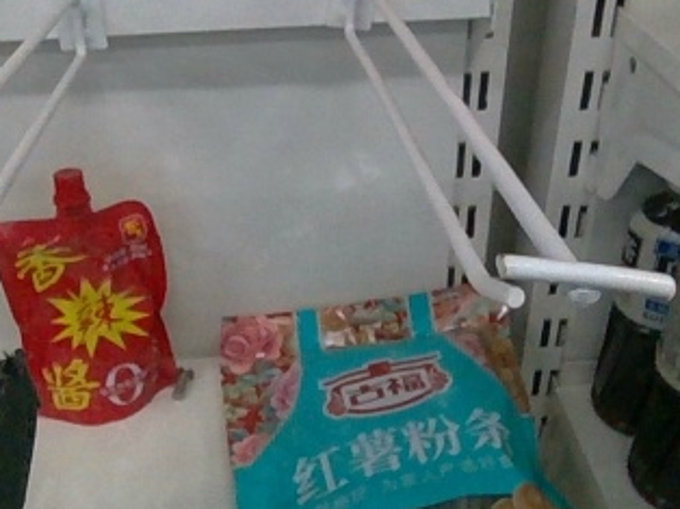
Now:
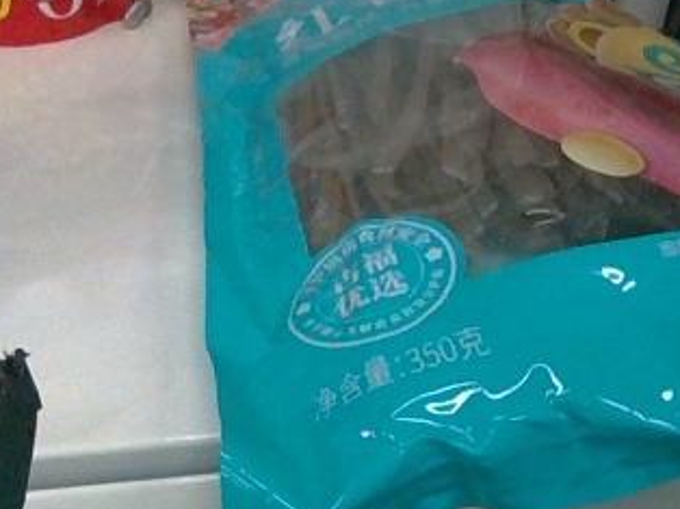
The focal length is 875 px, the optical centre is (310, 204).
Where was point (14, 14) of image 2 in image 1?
[91, 406]
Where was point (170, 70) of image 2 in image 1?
[211, 467]
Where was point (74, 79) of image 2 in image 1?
[141, 477]
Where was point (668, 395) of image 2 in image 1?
out of view
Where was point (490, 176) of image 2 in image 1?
out of view
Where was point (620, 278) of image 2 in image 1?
out of view
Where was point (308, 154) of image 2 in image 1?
out of view
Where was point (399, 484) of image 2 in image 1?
out of view
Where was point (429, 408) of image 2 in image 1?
out of view
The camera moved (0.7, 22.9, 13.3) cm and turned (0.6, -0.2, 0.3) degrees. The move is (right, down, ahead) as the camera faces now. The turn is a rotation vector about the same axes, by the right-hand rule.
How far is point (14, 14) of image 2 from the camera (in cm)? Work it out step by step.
In image 1: (91, 406)
Lens distortion: small
With the camera's turn undone = (91, 406) rotated by (-0.6, 0.2, -0.3) degrees = (95, 417)
Shift in y = 417 − 14 = 403 px
Pixels from centre = 417 − 204 = 213 px
Depth = (focal length × move down − pixels from centre × move ahead) / shift = (875 × 22.9 − 213 × 13.3) / 403 = (20037.5 − 2832.9) / 403 = 17204.6 / 403 = 42.7 cm
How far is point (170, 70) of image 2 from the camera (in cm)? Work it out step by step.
In image 1: (211, 467)
Lens distortion: small
With the camera's turn undone = (211, 467) rotated by (-0.6, 0.2, -0.3) degrees = (215, 477)
Shift in y = 477 − 70 = 407 px
Pixels from centre = 477 − 204 = 273 px
Depth = (focal length × move down − pixels from centre × move ahead) / shift = (875 × 22.9 − 273 × 13.3) / 407 = (20037.5 − 3630.9) / 407 = 16406.6 / 407 = 40.3 cm
